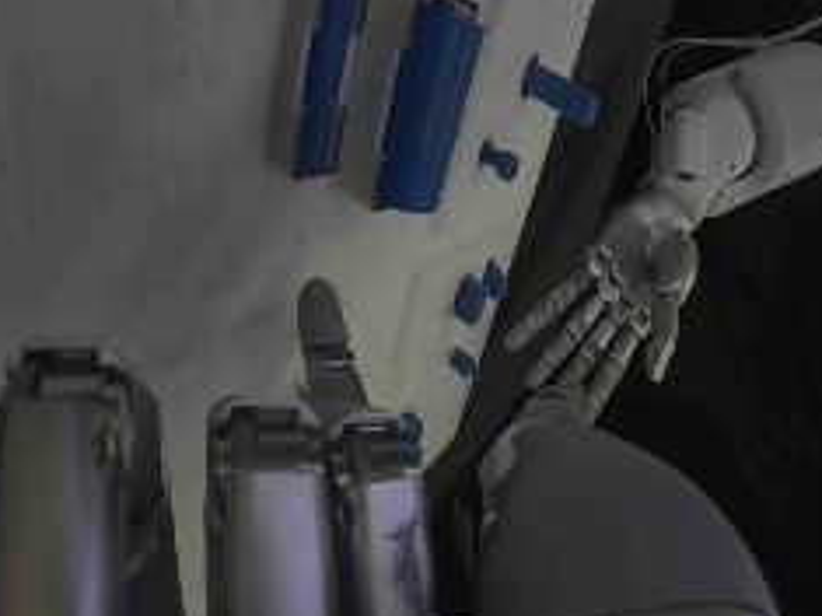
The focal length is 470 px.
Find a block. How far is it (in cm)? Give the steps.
Pixel: (431, 96)
Opposite edges: (391, 92), (463, 110)
Apparent span = √((463 - 391)² + (110 - 92)²) = 74 px
Actual span ≈ 2.7 cm
Depth = focal length · actual span / apparent span = 470 · 2.7 / 74 = 17.1 cm
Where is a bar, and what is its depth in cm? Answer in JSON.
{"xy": [327, 61], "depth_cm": 13.2}
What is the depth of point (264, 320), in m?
0.18
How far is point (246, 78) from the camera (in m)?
0.12
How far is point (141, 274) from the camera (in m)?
0.12
